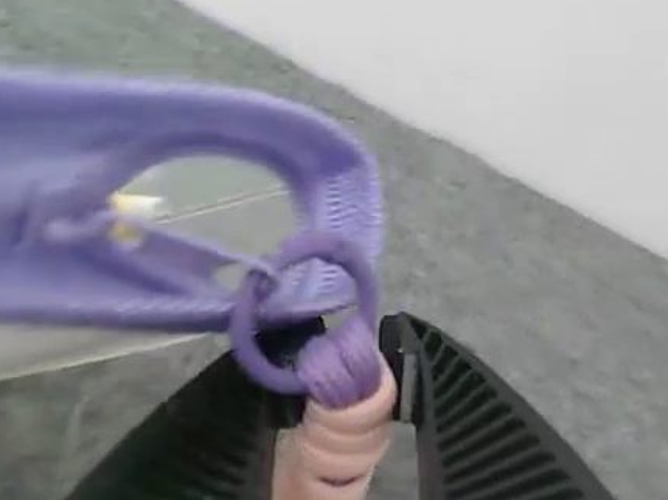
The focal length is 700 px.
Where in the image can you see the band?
(128, 128)

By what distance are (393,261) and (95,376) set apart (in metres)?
0.173

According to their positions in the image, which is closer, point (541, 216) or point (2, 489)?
point (2, 489)

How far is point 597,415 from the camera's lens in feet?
1.270

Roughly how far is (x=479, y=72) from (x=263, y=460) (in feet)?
1.365

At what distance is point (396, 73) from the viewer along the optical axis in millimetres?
481

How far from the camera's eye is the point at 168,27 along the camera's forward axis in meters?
0.453

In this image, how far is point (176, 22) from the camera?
18.11 inches

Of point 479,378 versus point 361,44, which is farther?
point 361,44

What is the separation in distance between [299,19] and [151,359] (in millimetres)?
267

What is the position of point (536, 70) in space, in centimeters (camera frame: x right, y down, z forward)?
(13.7, -12.1, 45.8)

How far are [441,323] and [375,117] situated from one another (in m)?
0.173

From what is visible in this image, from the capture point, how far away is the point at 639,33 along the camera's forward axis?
427mm

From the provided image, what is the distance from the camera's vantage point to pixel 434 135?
19.74 inches

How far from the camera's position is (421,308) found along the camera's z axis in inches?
15.08

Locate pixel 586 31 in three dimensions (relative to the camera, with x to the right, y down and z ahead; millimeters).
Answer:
(163, -141, 433)

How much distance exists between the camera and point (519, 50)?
45.1 centimetres

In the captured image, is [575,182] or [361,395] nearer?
[361,395]

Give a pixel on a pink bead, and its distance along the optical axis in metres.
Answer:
[330,451], 0.110 metres
